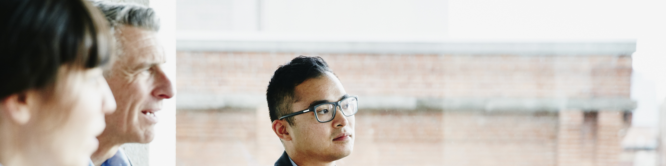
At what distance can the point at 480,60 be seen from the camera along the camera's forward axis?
4788 mm

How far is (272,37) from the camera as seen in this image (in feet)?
15.3

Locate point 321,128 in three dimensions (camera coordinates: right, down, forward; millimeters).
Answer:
(-31, 126, 1340)

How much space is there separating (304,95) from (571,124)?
4.23m

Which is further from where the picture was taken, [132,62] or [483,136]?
[483,136]

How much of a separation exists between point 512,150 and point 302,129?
157 inches

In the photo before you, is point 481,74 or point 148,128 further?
point 481,74

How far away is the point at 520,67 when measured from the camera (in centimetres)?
478

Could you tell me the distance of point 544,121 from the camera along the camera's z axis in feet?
15.9

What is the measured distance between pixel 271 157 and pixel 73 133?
418cm

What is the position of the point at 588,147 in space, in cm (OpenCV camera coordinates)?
(249, 63, 481)

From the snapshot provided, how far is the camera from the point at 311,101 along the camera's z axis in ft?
4.47

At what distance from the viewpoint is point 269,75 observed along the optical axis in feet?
15.6

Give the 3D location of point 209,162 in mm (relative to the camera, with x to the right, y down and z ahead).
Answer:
(-1214, 785, 4733)

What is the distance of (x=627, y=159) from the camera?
4.64 m

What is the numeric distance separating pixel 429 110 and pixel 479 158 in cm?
66

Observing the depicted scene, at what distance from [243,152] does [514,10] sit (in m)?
2.95

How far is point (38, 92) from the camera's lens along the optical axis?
21.1 inches

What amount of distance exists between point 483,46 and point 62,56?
15.1 ft

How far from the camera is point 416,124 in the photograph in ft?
15.8
